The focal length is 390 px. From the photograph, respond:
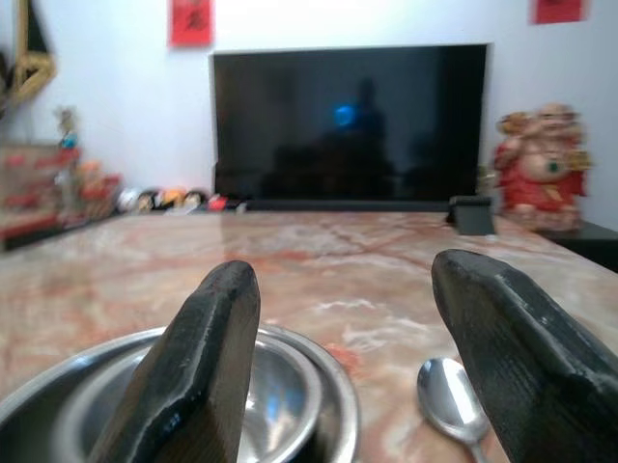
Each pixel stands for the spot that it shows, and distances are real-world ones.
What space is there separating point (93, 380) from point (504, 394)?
209mm

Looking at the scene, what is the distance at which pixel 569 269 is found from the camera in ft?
1.642

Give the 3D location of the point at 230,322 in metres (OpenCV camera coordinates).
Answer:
(-0.014, 0.017, 0.071)

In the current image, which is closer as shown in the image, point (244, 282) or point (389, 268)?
point (244, 282)

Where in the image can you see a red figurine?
(536,164)

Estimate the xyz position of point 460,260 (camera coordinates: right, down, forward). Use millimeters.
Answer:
(35, 8, 92)

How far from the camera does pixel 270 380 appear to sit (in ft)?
0.745

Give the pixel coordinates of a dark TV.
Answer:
(348,120)

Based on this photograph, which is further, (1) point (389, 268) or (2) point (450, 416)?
(1) point (389, 268)

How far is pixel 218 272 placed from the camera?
92 mm

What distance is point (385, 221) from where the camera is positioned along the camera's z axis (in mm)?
801

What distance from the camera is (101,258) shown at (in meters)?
0.590

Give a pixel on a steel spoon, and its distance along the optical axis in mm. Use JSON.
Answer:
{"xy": [454, 399], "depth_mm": 228}

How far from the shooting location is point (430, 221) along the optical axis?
2.610 ft

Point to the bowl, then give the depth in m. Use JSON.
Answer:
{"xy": [271, 399], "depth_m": 0.219}

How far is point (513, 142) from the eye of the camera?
1.371 m

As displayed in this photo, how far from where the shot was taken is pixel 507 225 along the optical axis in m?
0.756

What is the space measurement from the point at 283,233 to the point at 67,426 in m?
0.546

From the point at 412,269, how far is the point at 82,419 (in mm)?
406

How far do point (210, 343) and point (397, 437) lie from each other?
20.1 cm

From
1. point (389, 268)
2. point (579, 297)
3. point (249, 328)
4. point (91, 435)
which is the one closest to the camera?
point (249, 328)
